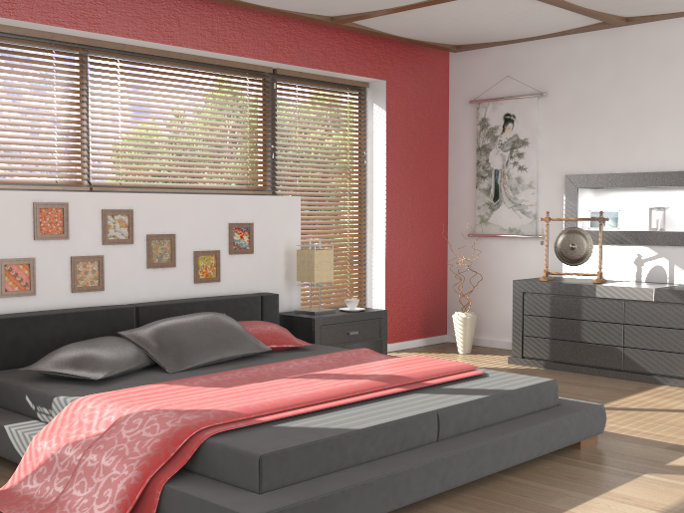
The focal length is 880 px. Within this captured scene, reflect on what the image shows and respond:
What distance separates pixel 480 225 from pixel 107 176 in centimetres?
317

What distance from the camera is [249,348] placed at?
184 inches

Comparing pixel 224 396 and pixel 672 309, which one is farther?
pixel 672 309

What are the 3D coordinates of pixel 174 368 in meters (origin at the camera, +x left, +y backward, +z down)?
(0.82, -4.29, 0.54)

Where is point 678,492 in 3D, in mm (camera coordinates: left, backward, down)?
(-1308, -3429, 917)

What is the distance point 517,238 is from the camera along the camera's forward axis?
6968mm

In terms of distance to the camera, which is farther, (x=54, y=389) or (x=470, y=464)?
(x=54, y=389)

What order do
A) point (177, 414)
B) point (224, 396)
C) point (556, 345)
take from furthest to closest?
point (556, 345) → point (224, 396) → point (177, 414)

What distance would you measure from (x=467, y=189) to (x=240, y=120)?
7.13ft

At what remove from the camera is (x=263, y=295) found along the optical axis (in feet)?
18.4

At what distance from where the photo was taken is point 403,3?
17.7ft

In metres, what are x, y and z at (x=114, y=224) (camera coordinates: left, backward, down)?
(1.30, -5.01, -0.18)

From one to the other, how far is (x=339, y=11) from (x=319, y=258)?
1581 mm

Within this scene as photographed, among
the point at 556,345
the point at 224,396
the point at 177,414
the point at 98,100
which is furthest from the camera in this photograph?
the point at 556,345

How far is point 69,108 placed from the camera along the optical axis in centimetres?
510

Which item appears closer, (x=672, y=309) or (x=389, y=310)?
(x=672, y=309)

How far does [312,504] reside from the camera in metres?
2.77

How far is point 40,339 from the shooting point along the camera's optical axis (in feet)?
14.8

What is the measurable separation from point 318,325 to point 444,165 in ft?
7.76

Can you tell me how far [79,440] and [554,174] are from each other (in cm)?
449

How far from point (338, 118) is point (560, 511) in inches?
164

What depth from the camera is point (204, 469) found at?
3.01 meters

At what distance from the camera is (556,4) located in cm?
546
